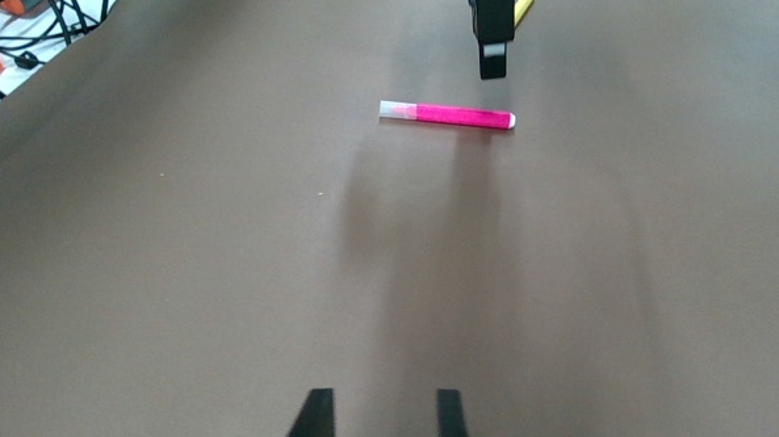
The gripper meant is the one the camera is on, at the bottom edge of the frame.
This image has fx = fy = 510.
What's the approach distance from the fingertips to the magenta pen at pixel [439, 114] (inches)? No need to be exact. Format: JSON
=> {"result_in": 13}
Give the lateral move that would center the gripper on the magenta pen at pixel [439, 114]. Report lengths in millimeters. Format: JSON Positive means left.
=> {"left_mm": -33}
